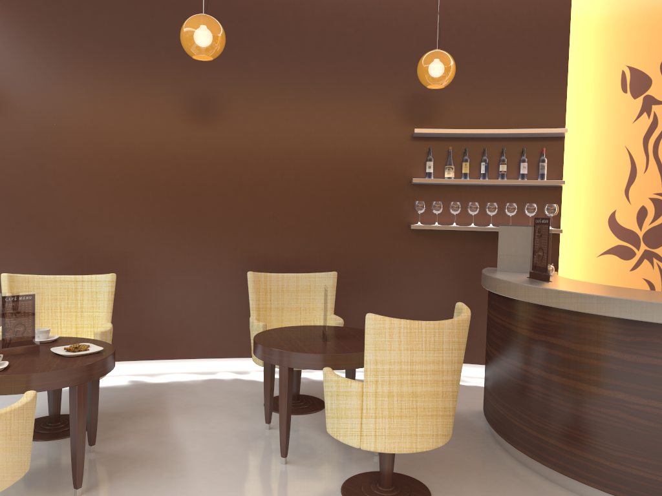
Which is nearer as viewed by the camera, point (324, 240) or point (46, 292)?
point (46, 292)

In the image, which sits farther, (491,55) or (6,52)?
(491,55)

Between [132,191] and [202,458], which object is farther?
[132,191]

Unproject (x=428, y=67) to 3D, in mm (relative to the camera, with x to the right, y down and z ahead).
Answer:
(741, -1376, 4366)

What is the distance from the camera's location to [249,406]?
14.3 feet

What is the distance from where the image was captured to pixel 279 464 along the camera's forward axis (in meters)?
3.36

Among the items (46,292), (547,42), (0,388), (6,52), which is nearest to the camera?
(0,388)

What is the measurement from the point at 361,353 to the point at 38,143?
343 centimetres

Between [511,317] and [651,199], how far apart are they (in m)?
2.95

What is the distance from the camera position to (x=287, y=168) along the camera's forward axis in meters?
5.40

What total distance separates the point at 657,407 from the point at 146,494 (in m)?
2.58

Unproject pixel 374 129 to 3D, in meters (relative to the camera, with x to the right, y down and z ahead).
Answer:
(0.41, -1.12, 5.43)

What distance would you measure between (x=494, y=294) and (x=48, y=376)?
2.70 m

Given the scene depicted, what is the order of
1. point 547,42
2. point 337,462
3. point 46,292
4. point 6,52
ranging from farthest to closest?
point 547,42 > point 6,52 > point 46,292 > point 337,462

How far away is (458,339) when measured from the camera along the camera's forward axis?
2.76 m

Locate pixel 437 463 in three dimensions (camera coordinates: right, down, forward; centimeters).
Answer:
(64, 129, 344)

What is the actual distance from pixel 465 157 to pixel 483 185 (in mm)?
317

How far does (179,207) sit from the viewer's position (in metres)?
5.24

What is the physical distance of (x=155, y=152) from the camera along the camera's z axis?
16.9 feet

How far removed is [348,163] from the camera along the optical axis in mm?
5439

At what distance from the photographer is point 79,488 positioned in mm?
2917

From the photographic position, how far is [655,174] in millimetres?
5511

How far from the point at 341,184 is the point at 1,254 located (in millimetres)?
3012
